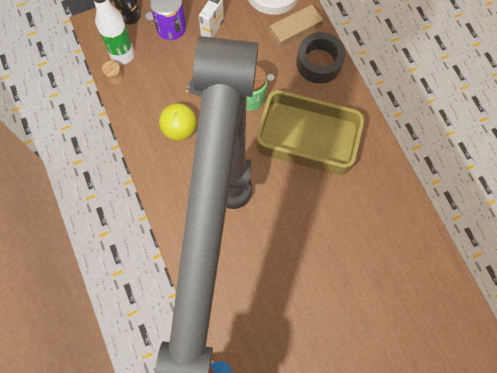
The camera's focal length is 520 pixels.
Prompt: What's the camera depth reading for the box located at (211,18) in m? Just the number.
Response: 1.21

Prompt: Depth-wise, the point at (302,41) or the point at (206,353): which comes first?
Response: point at (206,353)

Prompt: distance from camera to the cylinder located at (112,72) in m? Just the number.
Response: 1.21

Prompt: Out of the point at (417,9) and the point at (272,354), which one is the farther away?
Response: point at (417,9)

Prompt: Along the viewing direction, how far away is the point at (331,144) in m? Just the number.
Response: 1.21

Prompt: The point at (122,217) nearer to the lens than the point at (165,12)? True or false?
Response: false

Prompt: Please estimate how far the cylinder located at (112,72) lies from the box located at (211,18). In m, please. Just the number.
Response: 0.26

